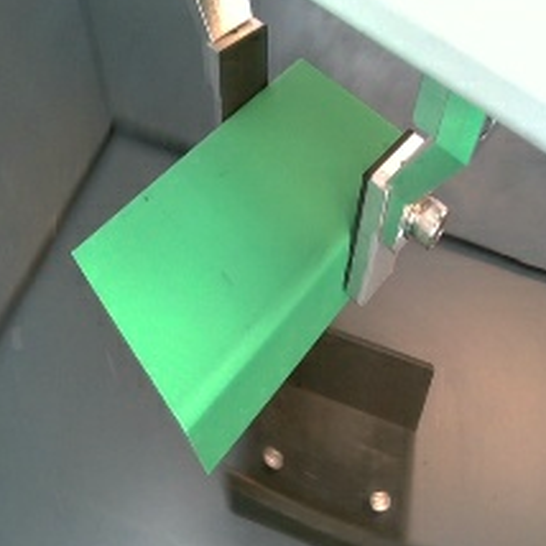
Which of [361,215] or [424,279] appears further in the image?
[424,279]

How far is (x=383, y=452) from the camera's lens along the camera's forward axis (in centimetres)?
28.4

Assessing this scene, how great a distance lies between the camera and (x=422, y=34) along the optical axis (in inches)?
2.76

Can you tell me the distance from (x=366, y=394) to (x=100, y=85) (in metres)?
0.333

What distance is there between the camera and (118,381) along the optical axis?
11.91 inches

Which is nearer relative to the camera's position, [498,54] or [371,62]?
[498,54]

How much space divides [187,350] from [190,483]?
19.1 centimetres

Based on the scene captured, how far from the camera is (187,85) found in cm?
38.7

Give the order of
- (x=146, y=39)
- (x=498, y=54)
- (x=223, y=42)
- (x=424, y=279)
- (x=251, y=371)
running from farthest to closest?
(x=146, y=39)
(x=424, y=279)
(x=223, y=42)
(x=251, y=371)
(x=498, y=54)

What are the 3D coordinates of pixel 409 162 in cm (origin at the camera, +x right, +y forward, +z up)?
(3.7, 10.9, 2.2)

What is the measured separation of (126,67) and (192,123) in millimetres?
79

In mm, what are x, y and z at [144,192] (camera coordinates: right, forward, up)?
(-44, 138, 21)

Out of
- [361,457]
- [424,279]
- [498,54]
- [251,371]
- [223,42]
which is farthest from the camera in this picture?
[424,279]

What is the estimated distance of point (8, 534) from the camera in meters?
0.255

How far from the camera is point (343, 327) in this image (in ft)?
1.091

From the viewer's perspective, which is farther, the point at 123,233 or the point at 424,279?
the point at 424,279

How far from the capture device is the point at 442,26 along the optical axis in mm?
67

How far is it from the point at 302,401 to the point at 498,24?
25.6 cm

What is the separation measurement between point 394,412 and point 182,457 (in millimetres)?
156

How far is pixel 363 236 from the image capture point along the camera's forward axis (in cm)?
12.2

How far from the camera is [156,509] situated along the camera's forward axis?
0.267 metres

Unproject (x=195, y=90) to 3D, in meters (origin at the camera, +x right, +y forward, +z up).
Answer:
(-0.075, 0.386, 0.131)

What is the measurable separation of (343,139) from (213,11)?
0.187ft
